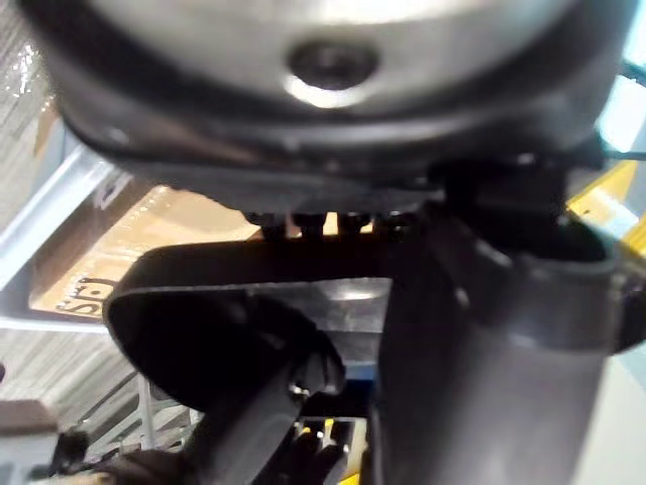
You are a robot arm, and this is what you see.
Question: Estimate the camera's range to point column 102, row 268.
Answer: 14 inches

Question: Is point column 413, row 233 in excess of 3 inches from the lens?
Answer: no

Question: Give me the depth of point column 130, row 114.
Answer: 2 inches

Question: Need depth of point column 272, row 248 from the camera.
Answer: 5 inches

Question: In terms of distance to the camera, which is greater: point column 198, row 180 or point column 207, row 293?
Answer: point column 207, row 293

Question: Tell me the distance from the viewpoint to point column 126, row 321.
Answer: 6 inches

